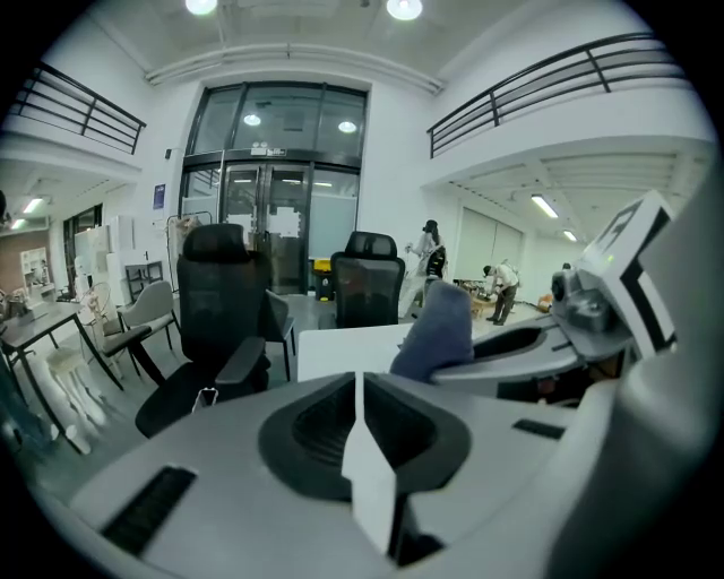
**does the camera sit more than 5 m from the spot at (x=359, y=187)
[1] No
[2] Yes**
[1] No

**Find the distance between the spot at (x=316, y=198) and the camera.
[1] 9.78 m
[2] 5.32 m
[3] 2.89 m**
[3] 2.89 m

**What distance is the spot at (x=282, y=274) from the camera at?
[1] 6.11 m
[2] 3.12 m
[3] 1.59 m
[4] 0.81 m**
[2] 3.12 m

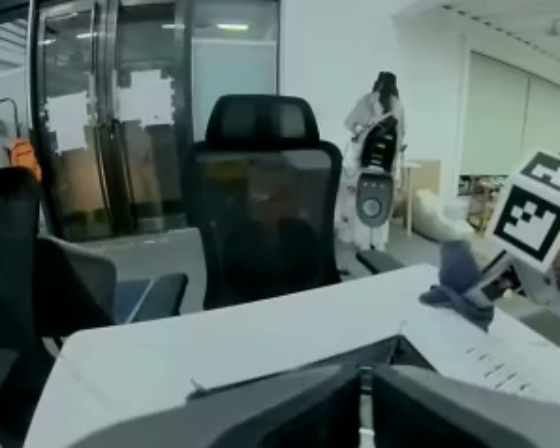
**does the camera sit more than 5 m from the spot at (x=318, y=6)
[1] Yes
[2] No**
[2] No

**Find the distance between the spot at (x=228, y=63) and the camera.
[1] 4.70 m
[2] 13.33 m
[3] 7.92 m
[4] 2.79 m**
[4] 2.79 m

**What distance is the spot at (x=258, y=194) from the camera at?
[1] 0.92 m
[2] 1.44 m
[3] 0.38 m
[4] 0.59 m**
[1] 0.92 m

